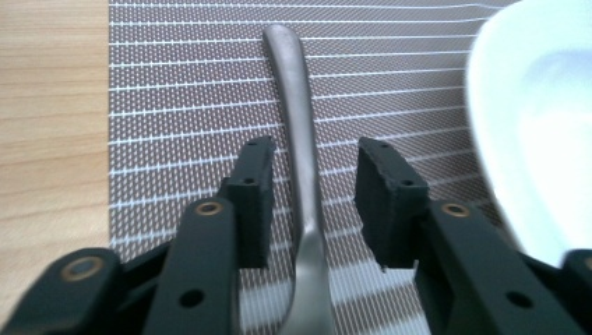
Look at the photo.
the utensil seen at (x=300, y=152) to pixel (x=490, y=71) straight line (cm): 9
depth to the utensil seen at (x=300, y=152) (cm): 12
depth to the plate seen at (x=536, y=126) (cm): 15
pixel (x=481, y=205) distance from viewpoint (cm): 13
